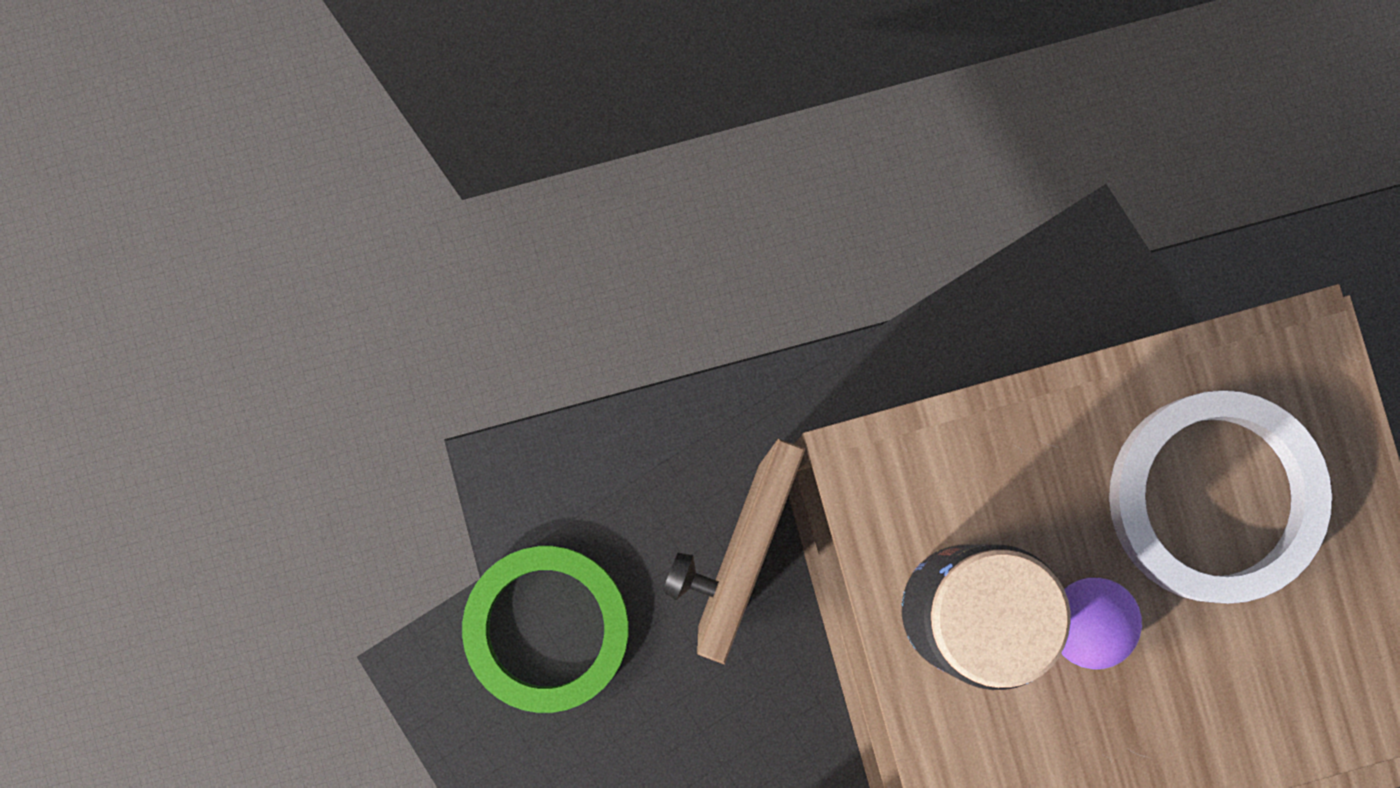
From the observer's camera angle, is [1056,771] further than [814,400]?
No

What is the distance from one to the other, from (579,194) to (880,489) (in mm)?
1316

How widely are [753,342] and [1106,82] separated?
0.480 meters

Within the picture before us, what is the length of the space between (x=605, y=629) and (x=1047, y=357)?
1.109ft

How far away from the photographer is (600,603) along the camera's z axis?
1341 mm

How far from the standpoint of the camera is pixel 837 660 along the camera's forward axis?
1.349 metres

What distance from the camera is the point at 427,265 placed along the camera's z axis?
7.492 ft

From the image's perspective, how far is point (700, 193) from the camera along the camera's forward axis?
2289 millimetres

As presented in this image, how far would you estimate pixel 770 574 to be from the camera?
1.366 meters

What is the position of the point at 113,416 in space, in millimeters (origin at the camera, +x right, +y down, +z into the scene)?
(-634, 24, 2272)

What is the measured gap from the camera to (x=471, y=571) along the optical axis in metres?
2.260

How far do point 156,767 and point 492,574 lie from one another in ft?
3.435

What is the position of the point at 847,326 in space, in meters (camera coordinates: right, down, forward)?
(0.160, -0.073, 2.278)

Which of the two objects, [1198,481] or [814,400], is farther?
[814,400]

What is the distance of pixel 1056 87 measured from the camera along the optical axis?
7.536 ft

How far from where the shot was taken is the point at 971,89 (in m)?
2.297

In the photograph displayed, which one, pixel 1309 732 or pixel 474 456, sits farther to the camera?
pixel 474 456
